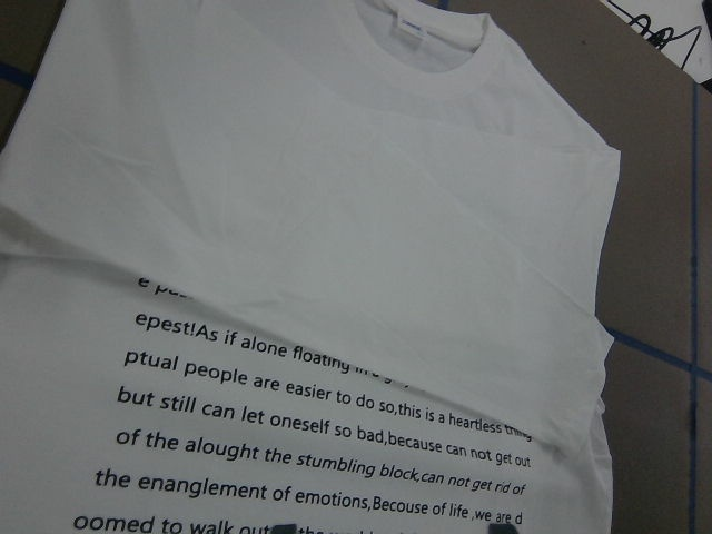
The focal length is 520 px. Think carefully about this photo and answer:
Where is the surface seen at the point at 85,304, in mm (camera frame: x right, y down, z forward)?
(-151, 19, 287)

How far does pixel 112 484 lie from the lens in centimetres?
27.8

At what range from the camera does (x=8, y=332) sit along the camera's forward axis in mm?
267

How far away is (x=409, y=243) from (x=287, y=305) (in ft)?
0.378

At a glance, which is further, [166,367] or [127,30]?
[127,30]

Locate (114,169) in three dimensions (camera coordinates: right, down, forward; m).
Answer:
(-0.144, -0.060, 0.307)

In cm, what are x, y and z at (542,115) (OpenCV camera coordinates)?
(18.5, -15.5, 51.6)

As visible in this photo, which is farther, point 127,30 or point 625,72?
point 625,72

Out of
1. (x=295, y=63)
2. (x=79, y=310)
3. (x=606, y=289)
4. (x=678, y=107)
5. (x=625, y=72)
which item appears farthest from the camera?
(x=678, y=107)

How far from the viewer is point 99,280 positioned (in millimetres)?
293

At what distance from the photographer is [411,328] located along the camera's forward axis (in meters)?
0.390

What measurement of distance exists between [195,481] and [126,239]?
0.146 meters

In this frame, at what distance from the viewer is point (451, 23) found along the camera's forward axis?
47.6 centimetres

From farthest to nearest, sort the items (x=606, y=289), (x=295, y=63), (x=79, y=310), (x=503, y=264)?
(x=606, y=289), (x=503, y=264), (x=295, y=63), (x=79, y=310)

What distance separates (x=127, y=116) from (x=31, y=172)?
0.213ft

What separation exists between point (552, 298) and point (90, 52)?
405 millimetres

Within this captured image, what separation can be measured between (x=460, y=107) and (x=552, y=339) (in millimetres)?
222

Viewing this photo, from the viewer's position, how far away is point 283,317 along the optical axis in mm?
342

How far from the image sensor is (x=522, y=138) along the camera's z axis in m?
0.494

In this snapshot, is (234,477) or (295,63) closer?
(234,477)

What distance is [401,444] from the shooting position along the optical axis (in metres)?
0.366

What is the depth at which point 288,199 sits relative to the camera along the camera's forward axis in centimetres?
36.0

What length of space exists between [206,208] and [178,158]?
1.40 inches
